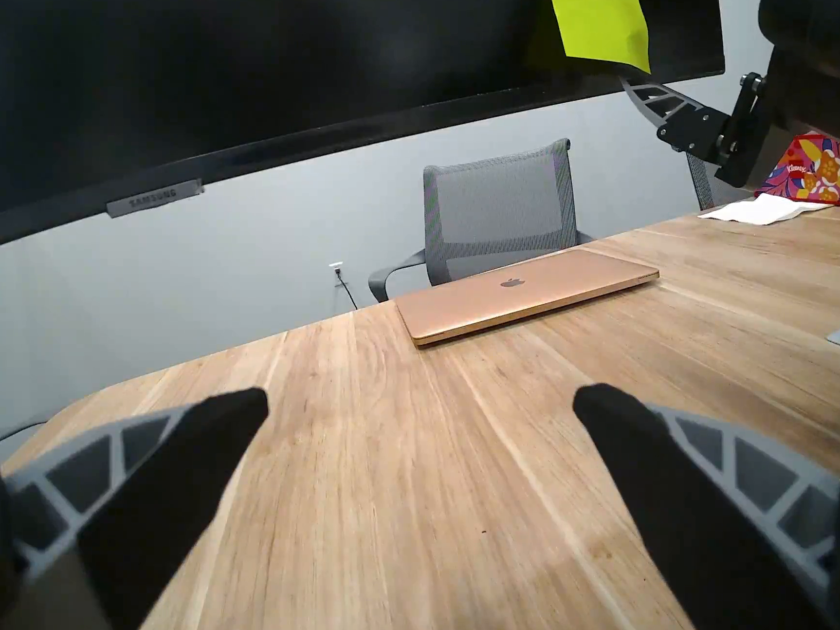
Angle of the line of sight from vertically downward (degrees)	72
